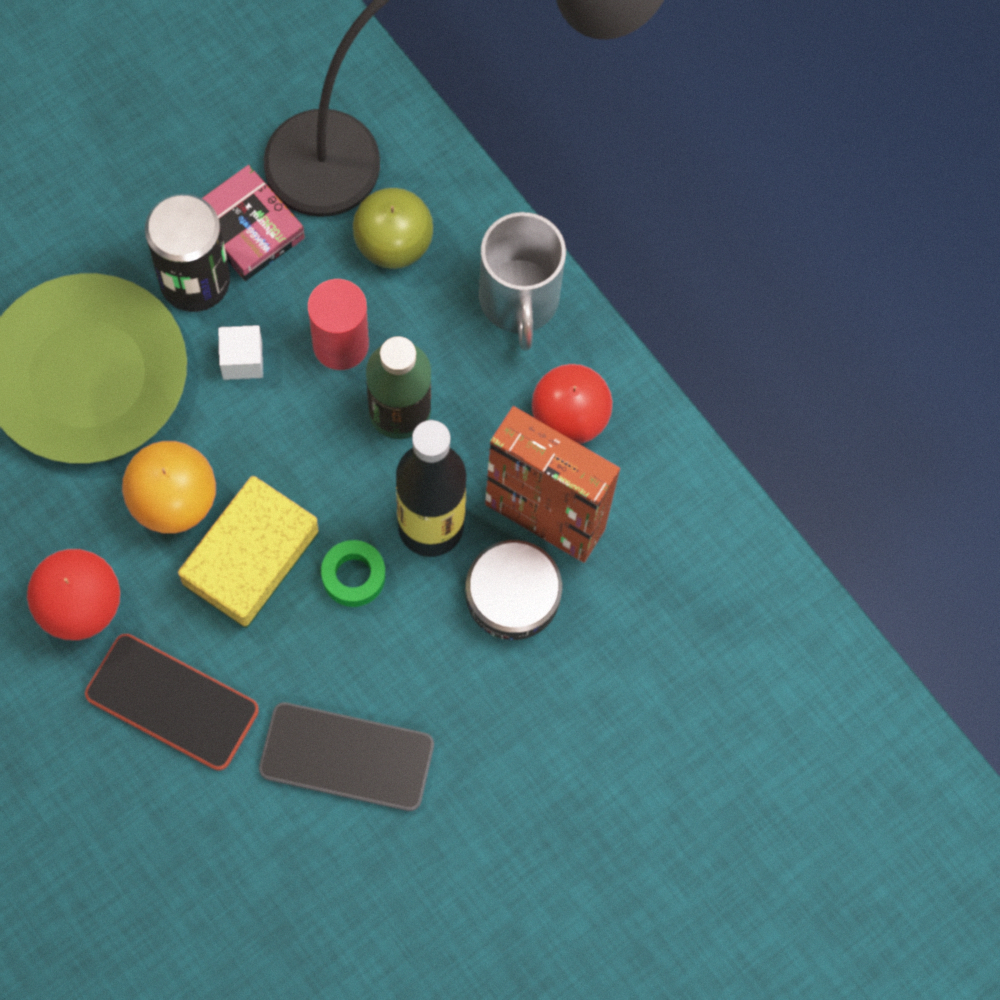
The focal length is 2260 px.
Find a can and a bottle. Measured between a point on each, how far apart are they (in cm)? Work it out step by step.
Can: at (188, 252), depth ≈ 198.8 cm
Bottle: at (398, 388), depth ≈ 196.7 cm
Offset in the image plane ≈ 22.2 cm
Depth offset = 198.8 - 196.7 = 2.1 cm
Straight-line distance = √(offset in the image plane² + depth offset²) = √(22.2² + 2.1²) = 22.3 cm
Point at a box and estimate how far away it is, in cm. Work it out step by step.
Location: (253, 223)
Edges: (221, 184), (275, 258)
Size in pixels = √((275 - 221)² + (258 - 184)²) = 92 px
Physical size ≈ 8.8 cm
Distance from the camera = focal length · physical size / size in pixels = 2260 · 8.8 / 92 = 216.2 cm
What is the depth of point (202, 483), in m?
1.984
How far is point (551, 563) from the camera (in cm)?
199.9
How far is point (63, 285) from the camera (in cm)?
208.7
